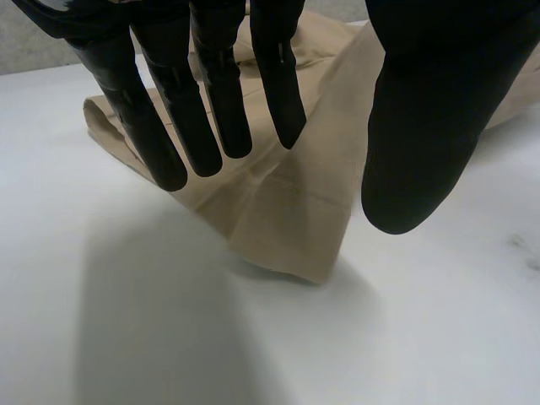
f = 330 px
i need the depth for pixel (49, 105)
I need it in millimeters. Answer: Around 425mm.
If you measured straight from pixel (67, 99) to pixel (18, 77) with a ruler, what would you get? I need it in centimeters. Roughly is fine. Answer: About 17cm apart.
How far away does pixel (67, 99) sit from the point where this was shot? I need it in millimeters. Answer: It's 442mm away.
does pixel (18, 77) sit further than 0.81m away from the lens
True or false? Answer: False
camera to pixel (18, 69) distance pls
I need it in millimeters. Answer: Depth: 557mm.
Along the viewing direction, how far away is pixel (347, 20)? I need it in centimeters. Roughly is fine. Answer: It's about 78cm away.
